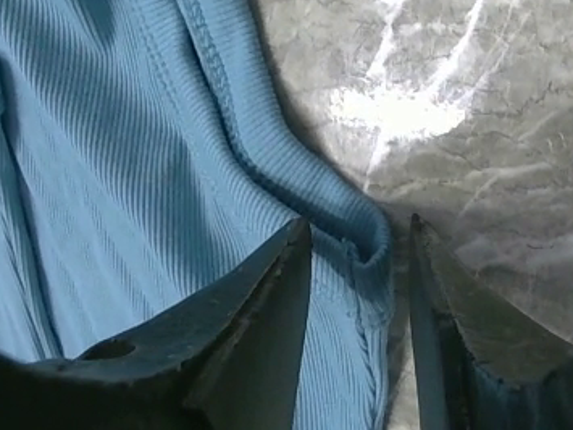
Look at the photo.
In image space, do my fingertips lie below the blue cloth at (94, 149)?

yes

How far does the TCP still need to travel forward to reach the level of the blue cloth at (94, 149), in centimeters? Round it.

about 4 cm

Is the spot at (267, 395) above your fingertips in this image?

no

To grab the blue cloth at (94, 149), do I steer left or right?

left

